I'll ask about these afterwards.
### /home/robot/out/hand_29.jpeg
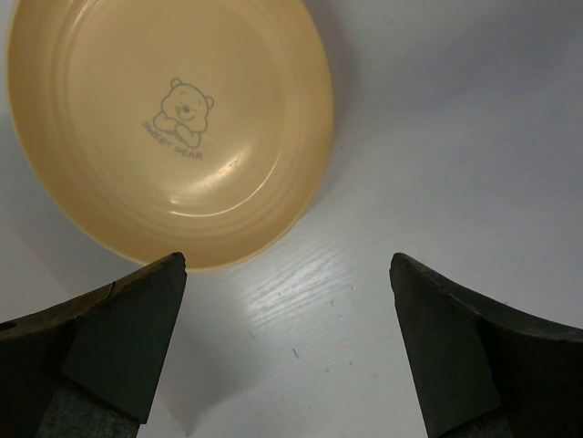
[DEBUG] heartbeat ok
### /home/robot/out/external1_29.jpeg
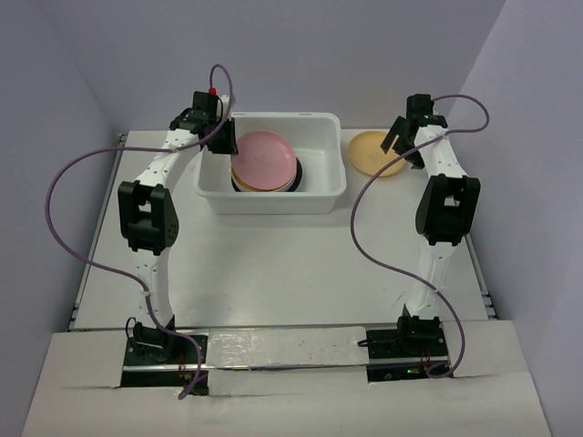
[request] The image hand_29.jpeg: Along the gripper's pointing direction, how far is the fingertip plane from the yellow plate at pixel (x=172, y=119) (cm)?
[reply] ~11.3 centimeters
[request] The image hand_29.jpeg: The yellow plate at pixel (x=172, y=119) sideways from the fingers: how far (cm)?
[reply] left: 7.7 centimeters
